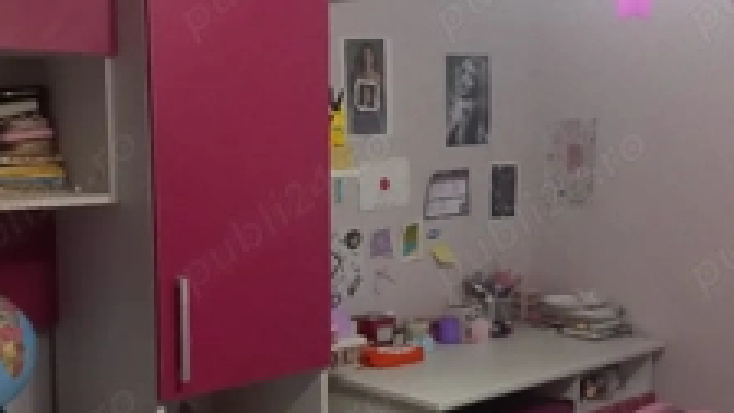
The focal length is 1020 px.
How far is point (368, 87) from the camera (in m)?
2.959
